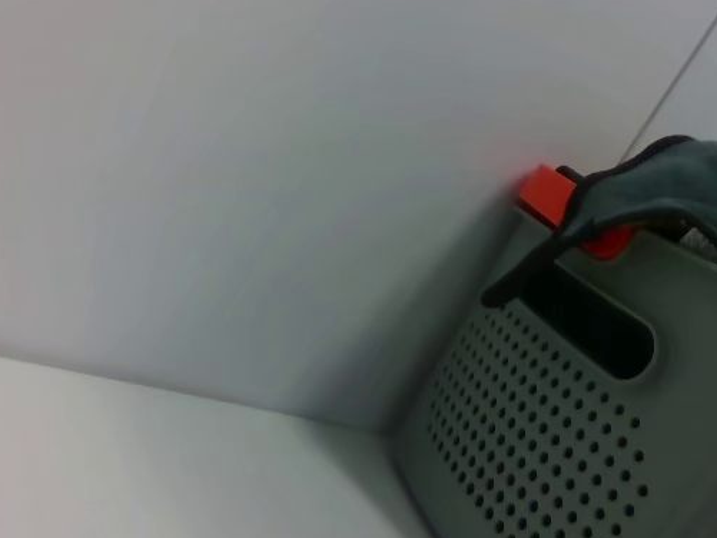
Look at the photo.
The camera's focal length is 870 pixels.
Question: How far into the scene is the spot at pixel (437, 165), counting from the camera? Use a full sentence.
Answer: The spot at pixel (437, 165) has a depth from the camera of 20.4 inches.

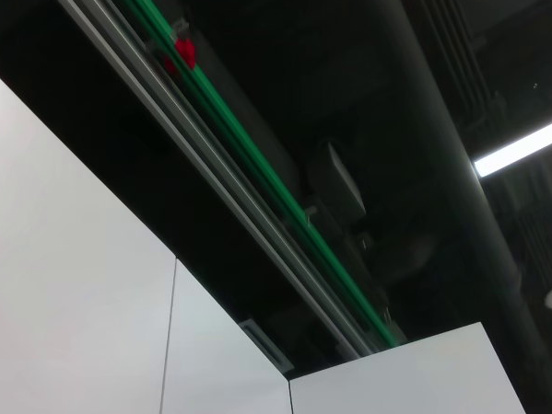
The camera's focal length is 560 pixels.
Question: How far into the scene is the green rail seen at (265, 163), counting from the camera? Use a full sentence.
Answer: The green rail seen at (265, 163) has a depth from the camera of 99.5 inches.

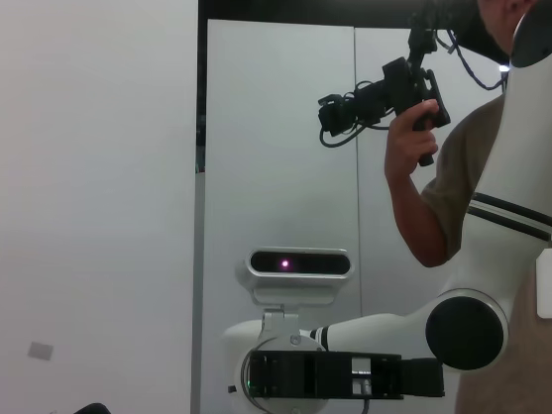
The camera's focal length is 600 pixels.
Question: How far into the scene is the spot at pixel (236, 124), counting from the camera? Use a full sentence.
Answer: The spot at pixel (236, 124) has a depth from the camera of 61.2 inches.

